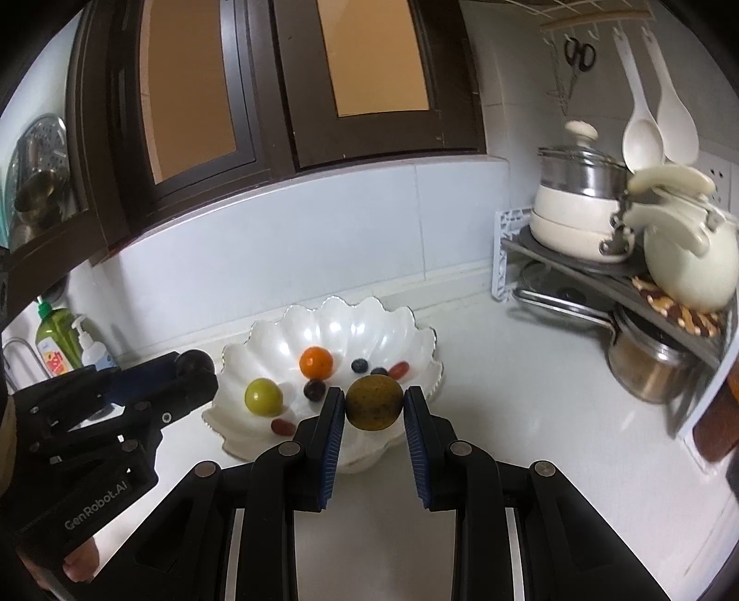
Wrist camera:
Query: At what distance from the camera does the orange fruit at (316, 362) appear? Measure in metres.
Result: 0.357
Query: Could you estimate how far the dark grape at (314, 391) is from the camera? Measure in metres.
Result: 0.333
Query: How long would a straight line from the orange fruit at (316, 362) to the brownish-yellow round fruit at (373, 402) be? Measure in metres.
Result: 0.251
Query: How far from the camera would you say the brownish-yellow round fruit at (373, 402) is? Measure in metres.
Result: 0.117
Query: how far the dark grape at (314, 391) from the green fruit at (263, 396)
Measure in metres.
Result: 0.062
